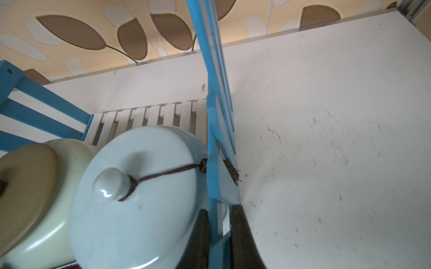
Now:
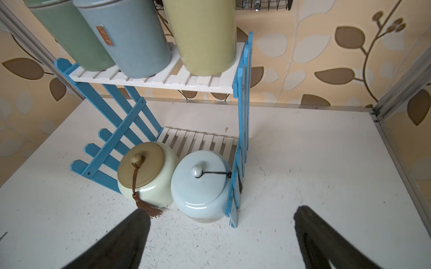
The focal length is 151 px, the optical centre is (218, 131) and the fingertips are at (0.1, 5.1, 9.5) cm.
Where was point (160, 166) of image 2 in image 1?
[50, 190]
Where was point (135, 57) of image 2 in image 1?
out of view
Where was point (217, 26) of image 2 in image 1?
out of view
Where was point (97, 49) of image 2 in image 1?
out of view
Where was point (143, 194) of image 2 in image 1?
[26, 262]
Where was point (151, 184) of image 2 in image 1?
[36, 236]
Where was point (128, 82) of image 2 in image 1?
out of view
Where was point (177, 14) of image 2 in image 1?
out of view
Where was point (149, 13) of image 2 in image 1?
out of view
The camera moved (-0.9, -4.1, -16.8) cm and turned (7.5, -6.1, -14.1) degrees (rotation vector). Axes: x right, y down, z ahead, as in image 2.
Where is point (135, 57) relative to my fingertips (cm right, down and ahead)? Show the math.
Same point in image 1: out of view, so can't triangulate
Depth ≈ 19.1 cm
Right of the camera ≈ -10.6 cm
Down from the camera ≈ -8.8 cm
Offset = (right, down, depth) − fingertips = (-10.6, -8.8, 19.1) − (0.1, 5.1, 9.5) = (-10.7, -13.9, 9.6) cm
Would the fingertips close on that exact spot? no
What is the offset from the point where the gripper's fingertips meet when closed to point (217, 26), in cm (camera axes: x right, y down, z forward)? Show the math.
Same point in image 1: out of view, so can't triangulate
Depth ≈ 16.4 cm
Right of the camera ≈ -0.2 cm
Down from the camera ≈ -10.7 cm
Offset = (right, down, depth) − fingertips = (-0.2, -10.7, 16.4) − (0.1, 5.1, 9.5) = (-0.3, -15.8, 6.9) cm
Would the fingertips close on that exact spot? no
